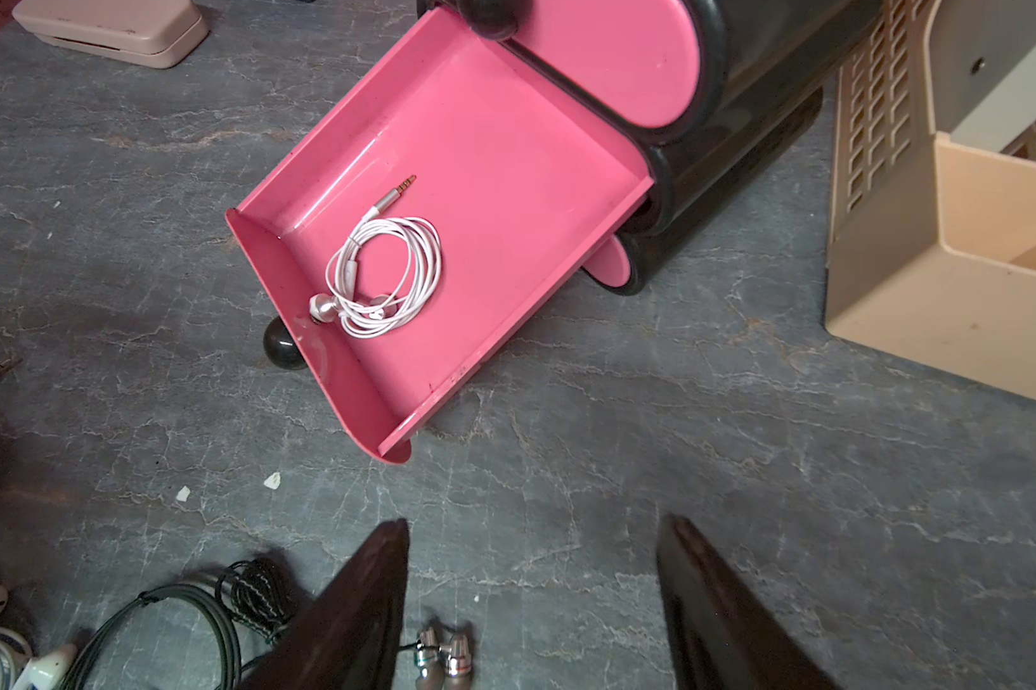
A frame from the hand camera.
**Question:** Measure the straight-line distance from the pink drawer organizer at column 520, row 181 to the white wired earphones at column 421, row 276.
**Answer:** ~2.9in

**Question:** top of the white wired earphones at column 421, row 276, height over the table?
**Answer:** ~2.1in

